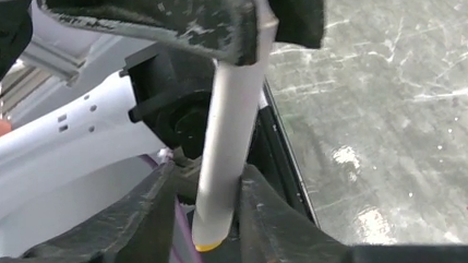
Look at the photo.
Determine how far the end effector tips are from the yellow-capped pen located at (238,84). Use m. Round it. The straight-line distance between the gripper tips and the yellow-capped pen located at (238,84) is 0.06 meters.
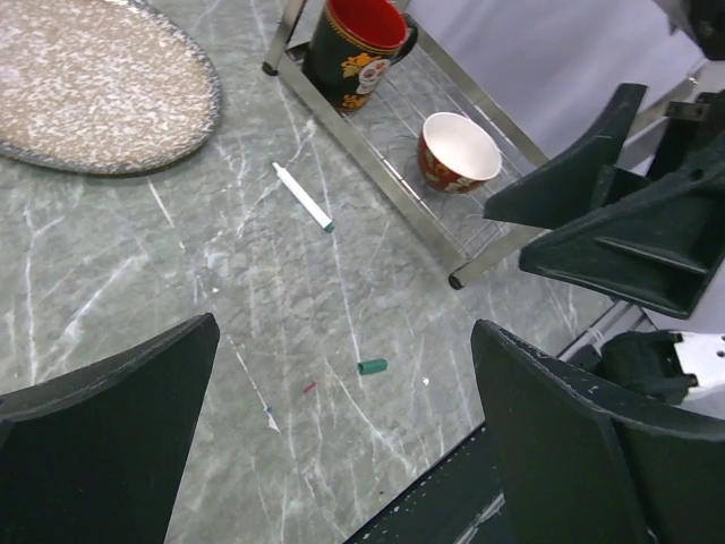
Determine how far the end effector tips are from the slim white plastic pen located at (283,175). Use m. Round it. The straight-line distance between the gripper tips and the slim white plastic pen located at (283,175) is 0.41 meters.
